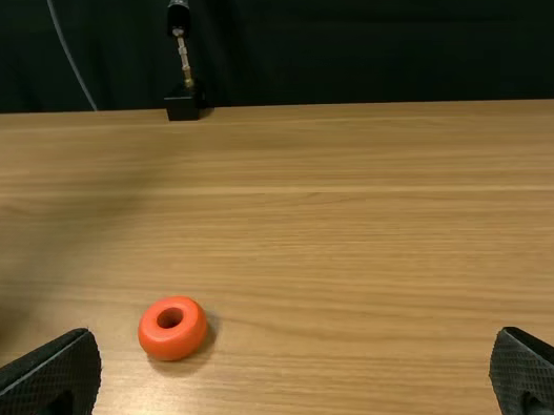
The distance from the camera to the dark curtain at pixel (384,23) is 0.634 m.
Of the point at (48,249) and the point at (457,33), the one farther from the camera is the point at (457,33).
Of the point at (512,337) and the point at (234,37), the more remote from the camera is the point at (234,37).
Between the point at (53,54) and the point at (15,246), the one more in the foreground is the point at (15,246).
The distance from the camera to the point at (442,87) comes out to 0.673 m.
